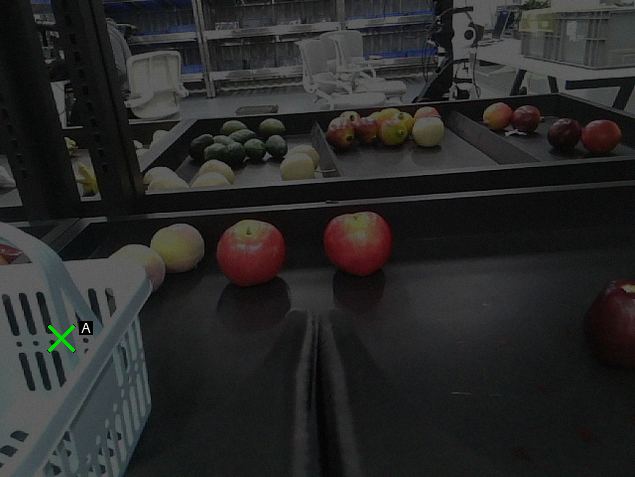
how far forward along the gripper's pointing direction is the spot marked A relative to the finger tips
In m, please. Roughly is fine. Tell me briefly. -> Roughly 0.17 m.
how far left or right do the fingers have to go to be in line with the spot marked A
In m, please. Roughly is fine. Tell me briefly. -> Should be 0.16 m left.
